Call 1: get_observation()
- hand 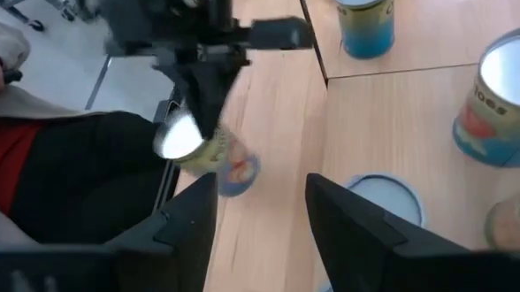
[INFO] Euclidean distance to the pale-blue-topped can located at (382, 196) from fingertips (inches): 6.6
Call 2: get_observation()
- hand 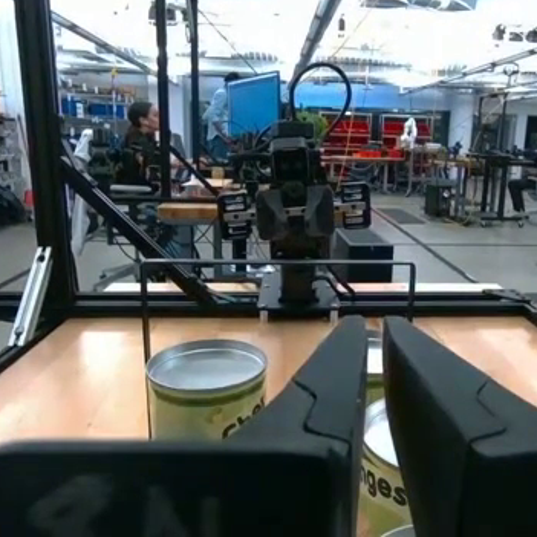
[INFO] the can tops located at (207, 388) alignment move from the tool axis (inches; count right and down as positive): (-3.2, +4.4)
